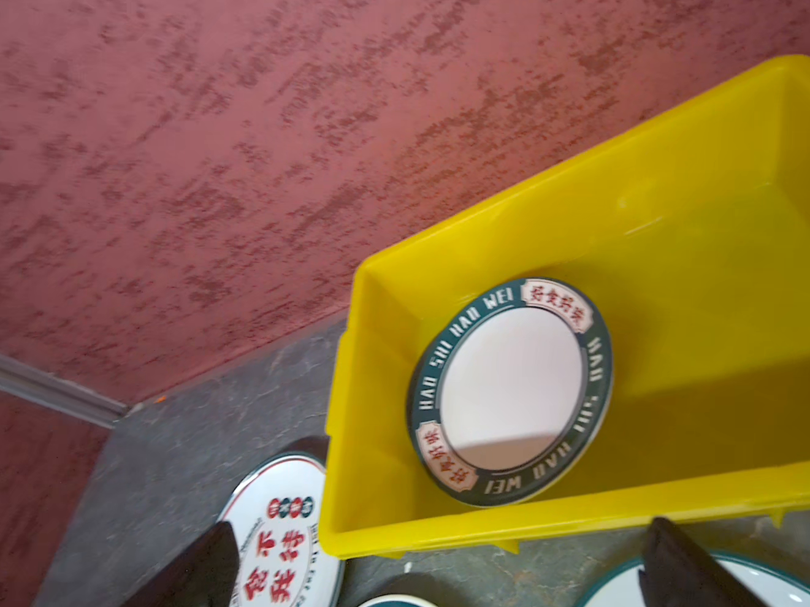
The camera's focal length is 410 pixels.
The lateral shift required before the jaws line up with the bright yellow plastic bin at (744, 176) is 24.6 cm right.
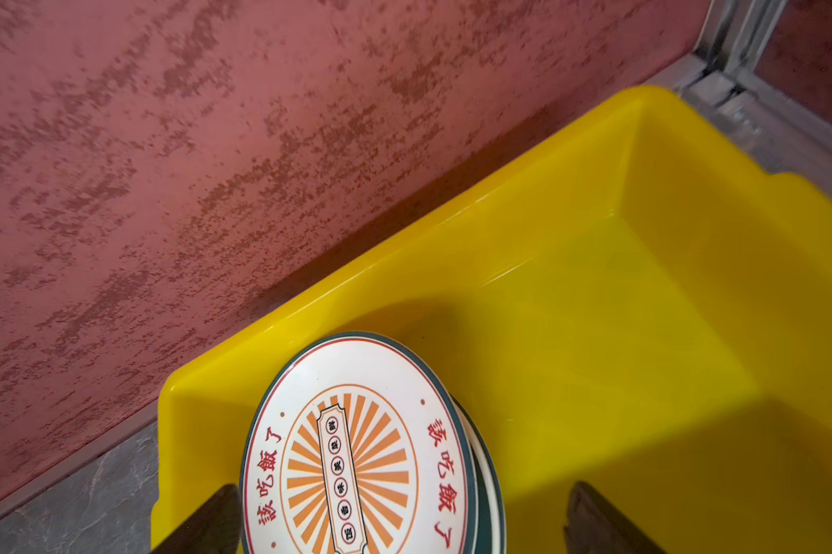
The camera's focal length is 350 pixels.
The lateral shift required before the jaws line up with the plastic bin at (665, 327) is 17.4 cm right.
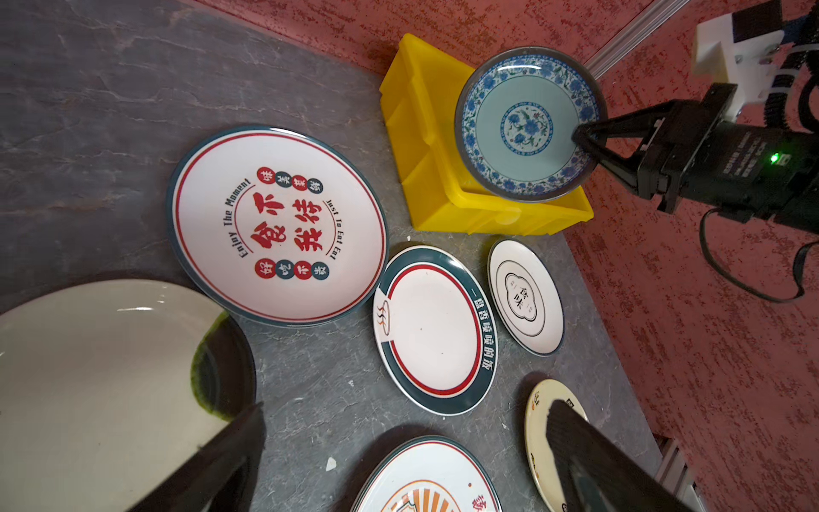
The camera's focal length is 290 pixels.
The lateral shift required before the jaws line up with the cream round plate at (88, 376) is 19.9 cm left.
